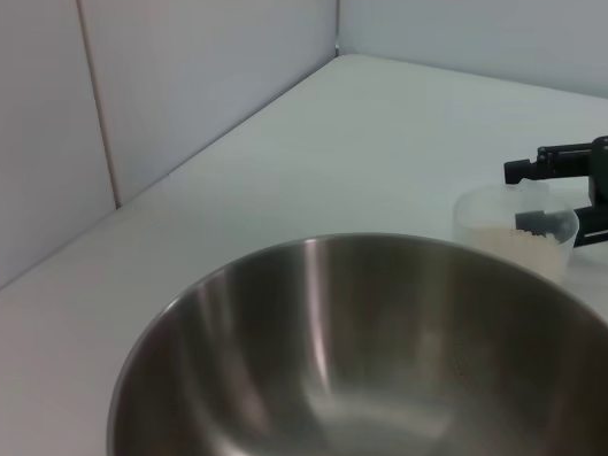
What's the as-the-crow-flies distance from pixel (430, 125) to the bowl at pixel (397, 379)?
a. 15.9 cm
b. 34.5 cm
b. 34.5 cm
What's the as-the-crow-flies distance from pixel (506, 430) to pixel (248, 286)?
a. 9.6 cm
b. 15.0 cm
b. 15.0 cm
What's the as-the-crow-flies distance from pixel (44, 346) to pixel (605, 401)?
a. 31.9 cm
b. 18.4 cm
a. 31.9 cm
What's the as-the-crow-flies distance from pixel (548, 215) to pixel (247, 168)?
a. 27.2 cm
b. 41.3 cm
a. 27.2 cm
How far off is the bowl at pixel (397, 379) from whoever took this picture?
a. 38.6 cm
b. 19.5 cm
a. 38.6 cm
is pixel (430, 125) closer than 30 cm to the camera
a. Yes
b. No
b. No
